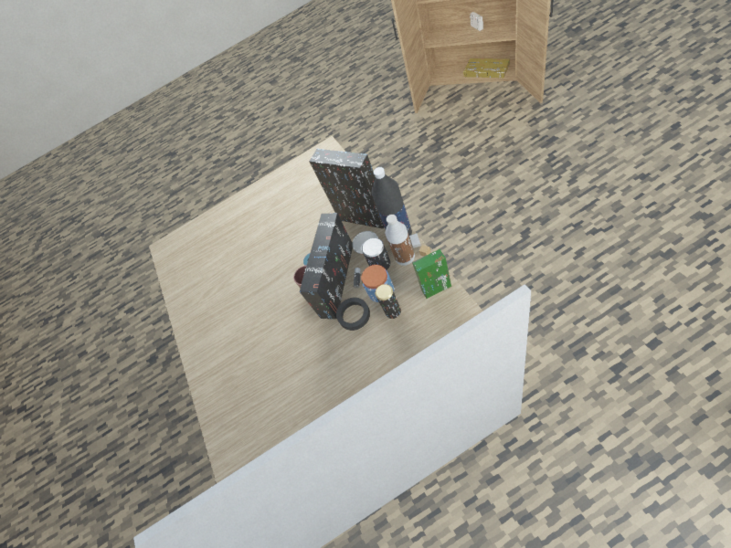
Is the distance from the camera to the box at (432, 273) greater than the distance to the spot at (586, 336)?
No
How far into the scene is the bottle at (389, 199), counting from the camera? In meters, please.
1.35
Could you check if the can at (388, 301) is closer to the camera than 0.7 metres?
No
Of the spot at (405, 180) and the spot at (382, 252), which lies nearer to the camera?
spot at (382, 252)
Ranking the spot at (650, 517) and the spot at (436, 243) by distance from the camera, which comes out farther?
spot at (436, 243)
